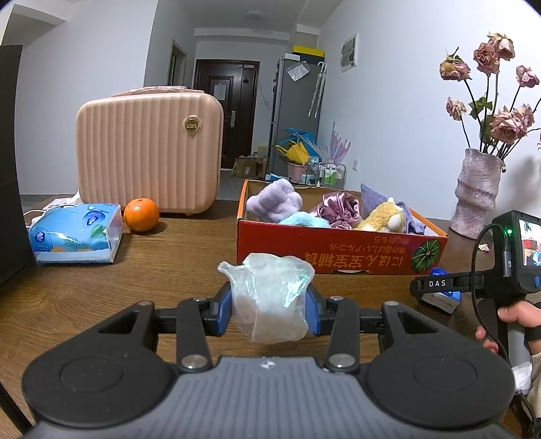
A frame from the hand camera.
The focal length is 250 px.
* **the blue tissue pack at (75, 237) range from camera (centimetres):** 26.0
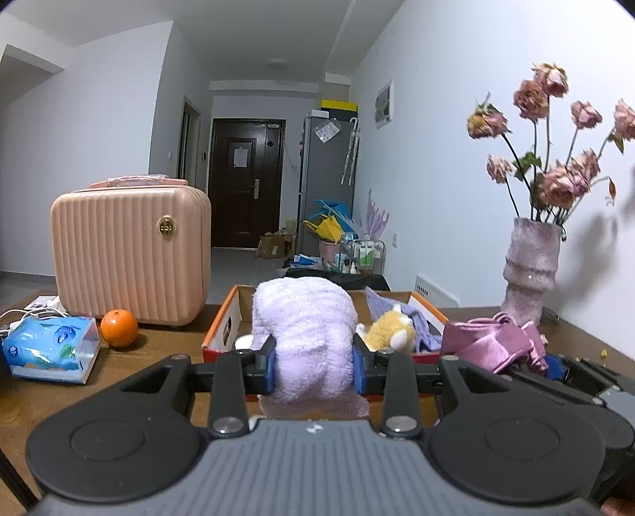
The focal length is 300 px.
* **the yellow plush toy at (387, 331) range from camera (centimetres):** 33.5
